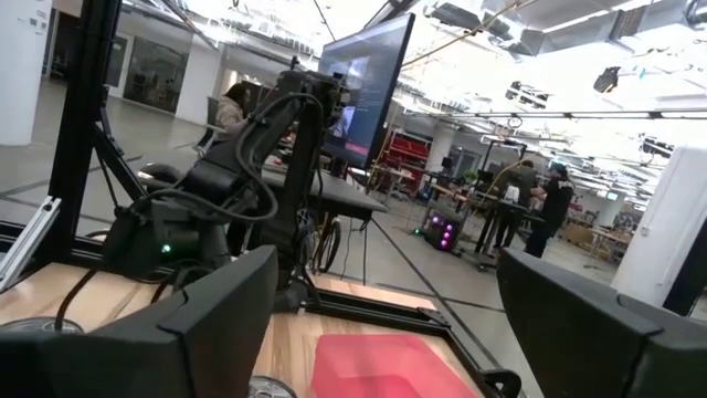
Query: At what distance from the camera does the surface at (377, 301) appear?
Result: 0.788 metres
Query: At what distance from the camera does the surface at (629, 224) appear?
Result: 5.200 metres
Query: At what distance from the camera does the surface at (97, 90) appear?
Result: 0.531 metres
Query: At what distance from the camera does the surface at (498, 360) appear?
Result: 2.546 metres
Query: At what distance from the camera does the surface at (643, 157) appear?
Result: 4.979 metres
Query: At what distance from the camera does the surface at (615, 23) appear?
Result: 3.475 metres
